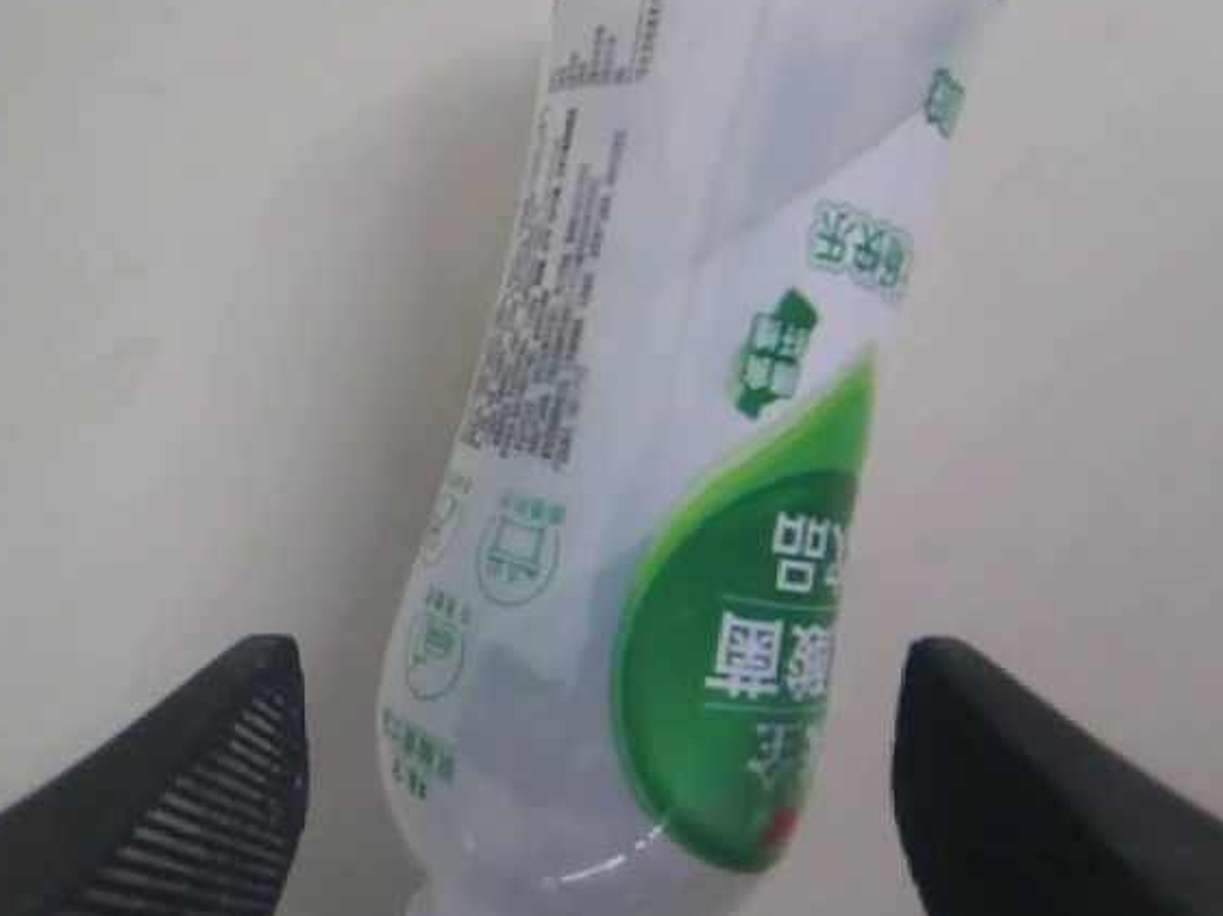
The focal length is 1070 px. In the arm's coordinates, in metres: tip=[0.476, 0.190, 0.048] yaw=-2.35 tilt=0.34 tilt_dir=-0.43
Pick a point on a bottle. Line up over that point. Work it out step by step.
Bottle: at (666, 484)
Spot straight below the gripper: (615, 701)
Error right in the picture: about 0.005 m
Error up in the picture: about 0.025 m
Picture right, in the arm's axes = (cos(yaw), sin(yaw)) = (cos(-2.35), sin(-2.35)) = (-0.703, -0.711)
Picture up, in the arm's axes = (-sin(yaw), cos(yaw)) = (0.711, -0.703)
Move = error right * picture right + error up * picture up = 0.005 * (-0.703, -0.711) + 0.025 * (0.711, -0.703) = (0.014, -0.021) m
Goal = tip + move = (0.476, 0.190) + (0.014, -0.021) = (0.490, 0.169) m
Distance to move = sqrt(0.014^2 + (-0.021)^2) = 0.025 m
Lined up already (within 0.02 m)? 0.025 >= 0.02, so no
